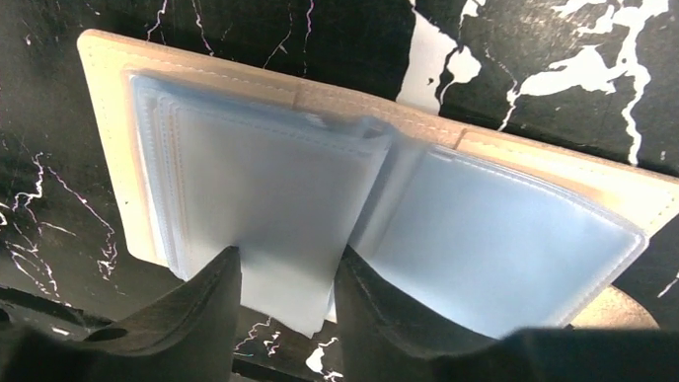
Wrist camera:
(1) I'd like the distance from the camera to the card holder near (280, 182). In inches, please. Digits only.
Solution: 4.8
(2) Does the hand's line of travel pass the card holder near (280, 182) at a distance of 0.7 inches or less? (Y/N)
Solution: N
